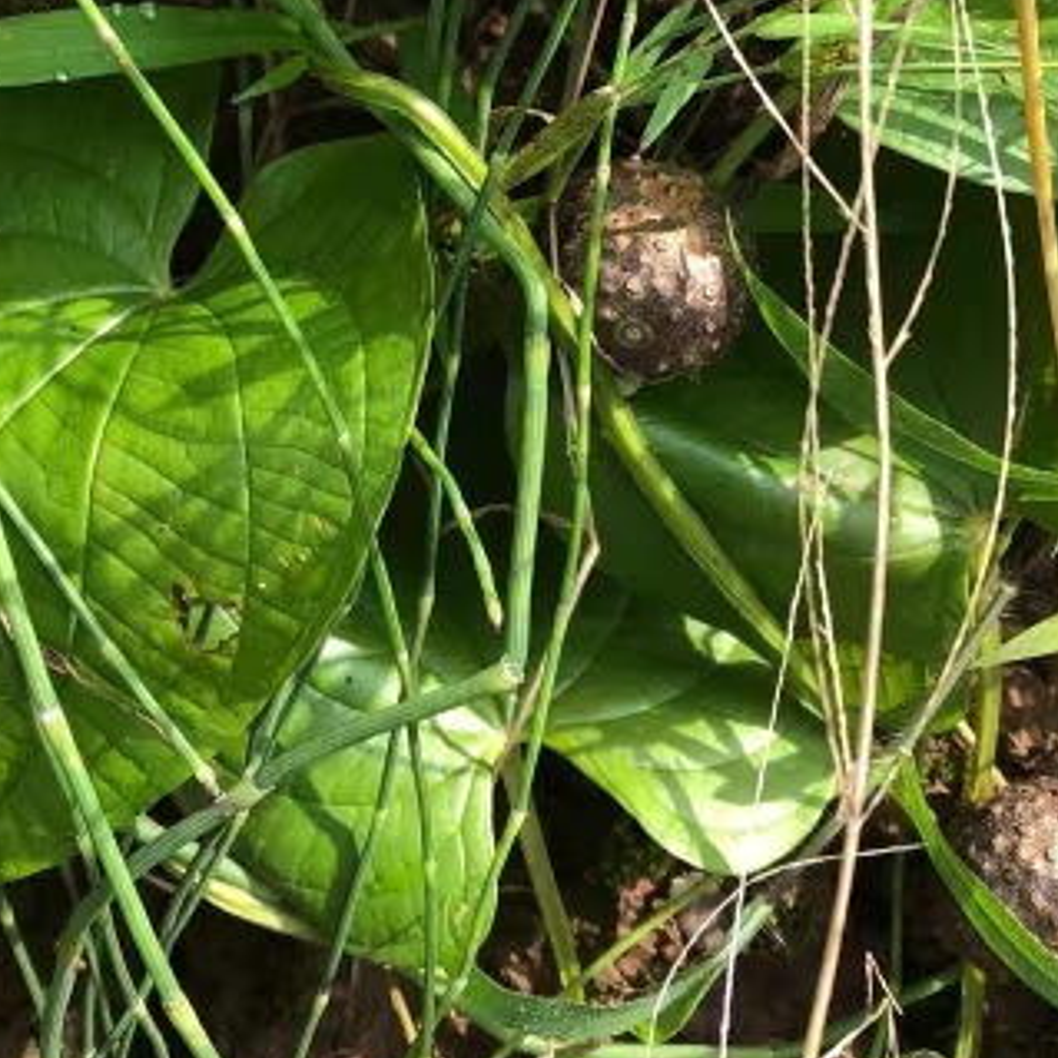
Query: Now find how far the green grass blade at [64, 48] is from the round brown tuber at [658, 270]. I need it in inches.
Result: 3.5 in
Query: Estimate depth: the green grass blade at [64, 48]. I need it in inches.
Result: 16.0 in
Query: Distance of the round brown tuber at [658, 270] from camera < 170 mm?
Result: no
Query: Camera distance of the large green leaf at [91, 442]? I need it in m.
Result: 0.398 m
